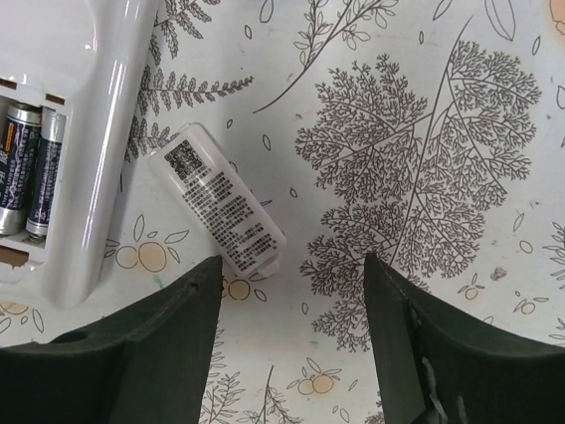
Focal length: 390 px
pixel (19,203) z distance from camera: 0.13 meters
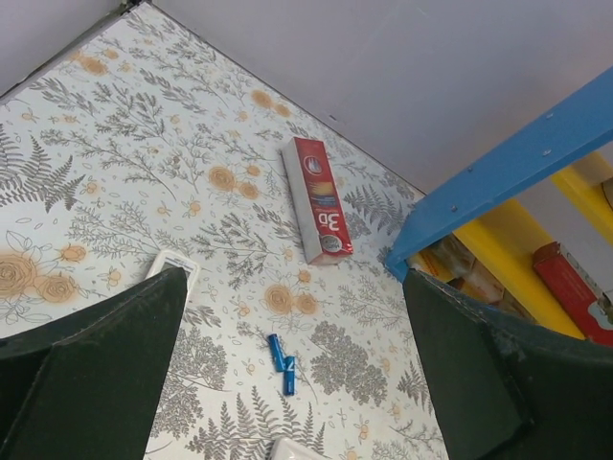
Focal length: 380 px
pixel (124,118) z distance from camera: 0.48 meters
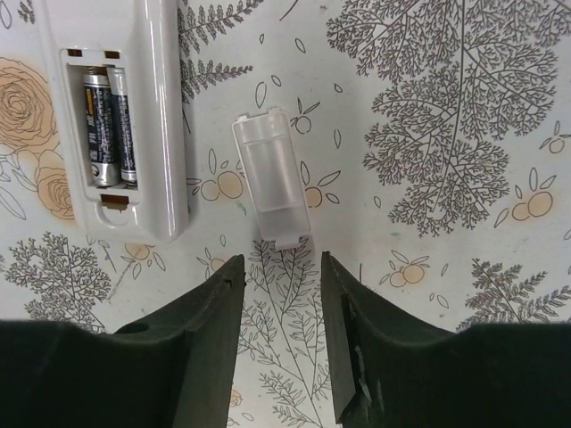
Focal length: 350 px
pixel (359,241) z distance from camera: 0.16 meters
